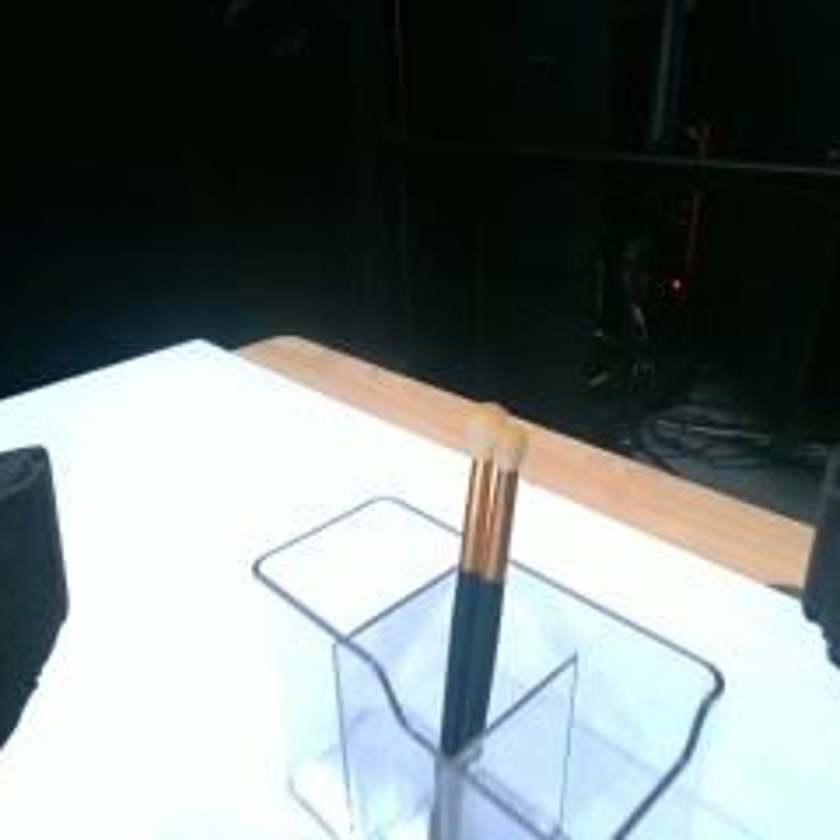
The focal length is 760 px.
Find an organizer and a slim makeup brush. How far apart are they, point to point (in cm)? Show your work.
Organizer: pixel (572, 764), depth: about 23.0 cm
Slim makeup brush: pixel (491, 414), depth: about 24.4 cm
Difference in the image plane: about 10.9 cm
Depth difference = 24.4 - 23.0 = 1.4 cm
Straight-line distance = sqrt(difference in the image plane^2 + depth difference^2) = sqrt(10.9^2 + 1.4^2) = 11.0 cm
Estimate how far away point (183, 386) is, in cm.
64.0
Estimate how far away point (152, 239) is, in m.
1.349
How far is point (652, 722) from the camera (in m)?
0.207
